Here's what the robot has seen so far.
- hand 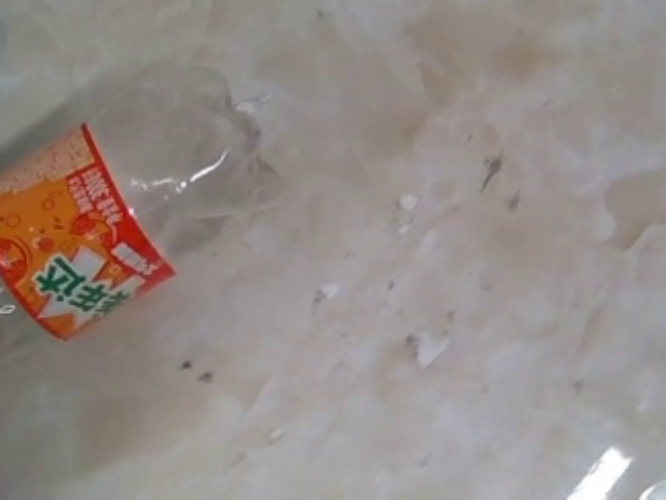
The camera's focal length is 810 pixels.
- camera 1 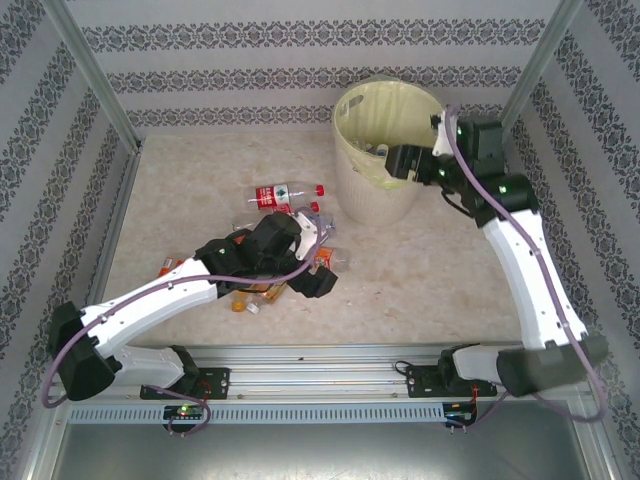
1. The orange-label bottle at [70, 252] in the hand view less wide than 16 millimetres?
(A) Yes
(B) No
(B) No
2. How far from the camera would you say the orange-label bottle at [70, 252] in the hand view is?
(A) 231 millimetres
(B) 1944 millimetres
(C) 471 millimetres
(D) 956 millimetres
(A) 231 millimetres
